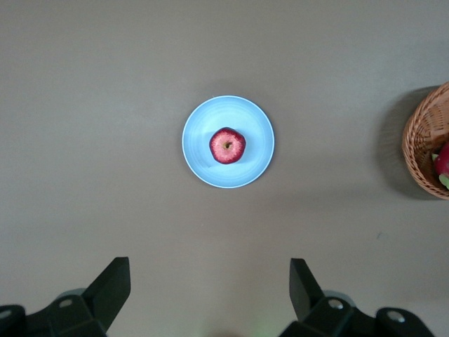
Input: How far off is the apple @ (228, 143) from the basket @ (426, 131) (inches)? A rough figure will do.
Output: Roughly 17 inches in a straight line.
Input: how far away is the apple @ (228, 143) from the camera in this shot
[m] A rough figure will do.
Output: 0.53 metres.
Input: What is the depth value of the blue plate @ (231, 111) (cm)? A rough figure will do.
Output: 59 centimetres.
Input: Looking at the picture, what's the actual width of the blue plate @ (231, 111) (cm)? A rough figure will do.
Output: Maybe 20 centimetres.
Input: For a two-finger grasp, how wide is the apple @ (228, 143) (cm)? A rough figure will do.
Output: Roughly 7 centimetres.
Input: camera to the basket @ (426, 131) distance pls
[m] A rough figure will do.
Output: Approximately 0.57 metres.
